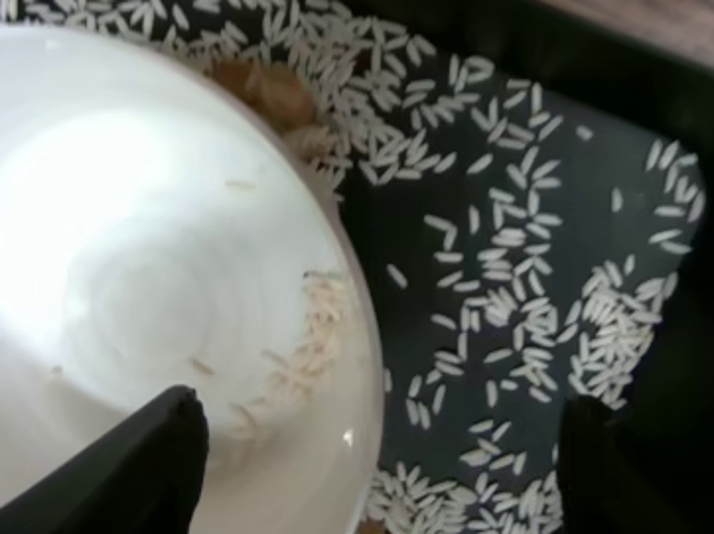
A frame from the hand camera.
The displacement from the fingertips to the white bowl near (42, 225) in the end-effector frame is 3.1 inches to the left, 0.1 inches up and 2.3 inches forward.
